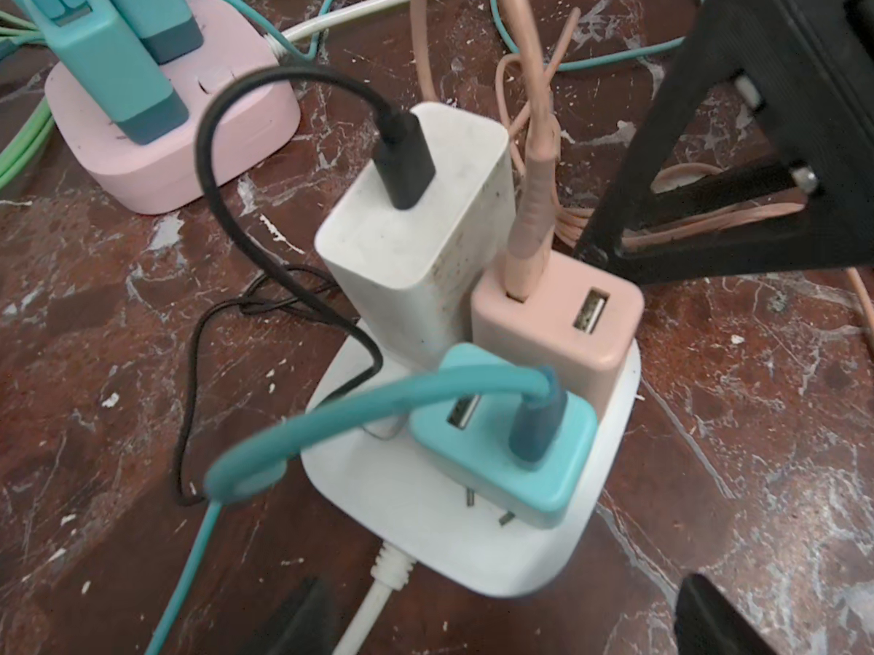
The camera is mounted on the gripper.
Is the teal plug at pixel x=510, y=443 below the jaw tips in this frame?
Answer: No
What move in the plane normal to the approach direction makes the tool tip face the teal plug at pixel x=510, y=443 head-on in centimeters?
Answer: 0.2 right, then 2.3 up
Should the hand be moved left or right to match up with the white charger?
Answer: left
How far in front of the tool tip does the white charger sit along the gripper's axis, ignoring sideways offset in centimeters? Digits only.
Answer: 5.0
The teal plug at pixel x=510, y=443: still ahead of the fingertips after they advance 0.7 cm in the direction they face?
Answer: Yes
